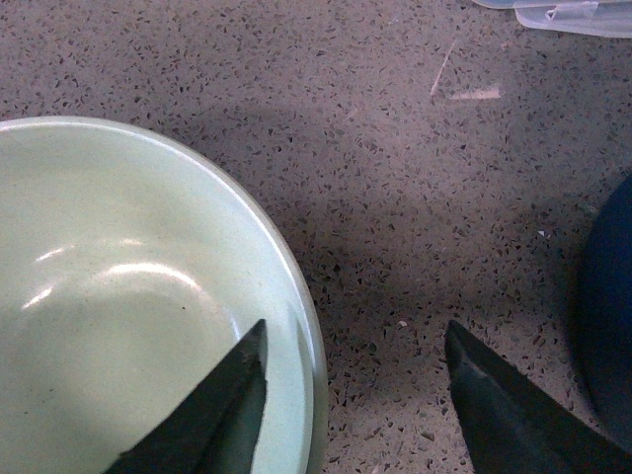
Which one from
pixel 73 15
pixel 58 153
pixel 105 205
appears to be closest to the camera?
pixel 58 153

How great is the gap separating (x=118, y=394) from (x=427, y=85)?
0.16m

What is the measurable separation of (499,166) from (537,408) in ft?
0.34

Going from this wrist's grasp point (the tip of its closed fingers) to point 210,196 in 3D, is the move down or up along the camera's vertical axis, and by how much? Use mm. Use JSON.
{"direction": "up", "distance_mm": 34}

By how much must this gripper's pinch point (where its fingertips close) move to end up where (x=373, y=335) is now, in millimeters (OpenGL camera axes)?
(12, -10, -37)

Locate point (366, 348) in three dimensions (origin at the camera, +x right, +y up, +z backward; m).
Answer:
(0.018, -0.037, -0.137)

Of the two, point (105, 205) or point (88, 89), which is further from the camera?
point (88, 89)

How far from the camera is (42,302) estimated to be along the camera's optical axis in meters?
0.13

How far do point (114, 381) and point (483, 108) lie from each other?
170 mm

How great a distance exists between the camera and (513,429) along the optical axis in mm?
72

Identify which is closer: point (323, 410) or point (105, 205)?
point (323, 410)

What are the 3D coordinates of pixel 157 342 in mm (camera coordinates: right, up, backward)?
(-55, -35, -136)

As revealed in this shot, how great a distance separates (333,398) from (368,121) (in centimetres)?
10.4

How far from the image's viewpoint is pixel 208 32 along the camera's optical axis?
0.536ft

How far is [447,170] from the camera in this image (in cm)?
14.9

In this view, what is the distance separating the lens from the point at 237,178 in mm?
150

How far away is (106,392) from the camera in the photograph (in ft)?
0.44

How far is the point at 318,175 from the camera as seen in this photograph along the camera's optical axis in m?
0.15

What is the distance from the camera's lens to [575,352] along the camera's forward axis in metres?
0.14

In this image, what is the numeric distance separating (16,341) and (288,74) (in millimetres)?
141

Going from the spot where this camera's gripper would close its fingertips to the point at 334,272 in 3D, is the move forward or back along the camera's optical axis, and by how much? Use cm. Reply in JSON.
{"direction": "forward", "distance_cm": 4.2}

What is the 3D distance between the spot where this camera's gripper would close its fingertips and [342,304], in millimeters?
40

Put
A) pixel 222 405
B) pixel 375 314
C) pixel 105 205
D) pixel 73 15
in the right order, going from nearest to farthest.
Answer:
pixel 222 405
pixel 105 205
pixel 375 314
pixel 73 15

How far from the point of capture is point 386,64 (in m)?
0.16

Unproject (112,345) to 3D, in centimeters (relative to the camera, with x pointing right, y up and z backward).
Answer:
(-7.1, -3.6, -13.6)

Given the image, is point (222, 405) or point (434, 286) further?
point (434, 286)
